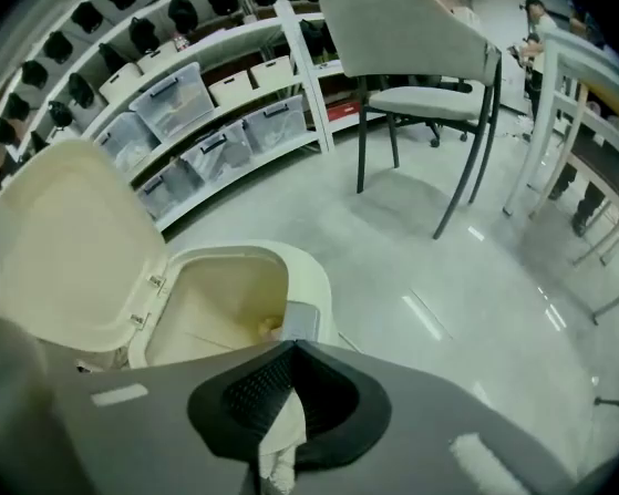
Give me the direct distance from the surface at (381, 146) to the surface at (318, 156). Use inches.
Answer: ~19.3 inches
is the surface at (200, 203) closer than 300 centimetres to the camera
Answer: yep
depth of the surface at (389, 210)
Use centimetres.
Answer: ~71.3 centimetres
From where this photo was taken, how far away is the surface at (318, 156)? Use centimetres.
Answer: ~125.5 centimetres
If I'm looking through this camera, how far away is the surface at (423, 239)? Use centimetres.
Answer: ~58.1 centimetres
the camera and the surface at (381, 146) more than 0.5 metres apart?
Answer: yep
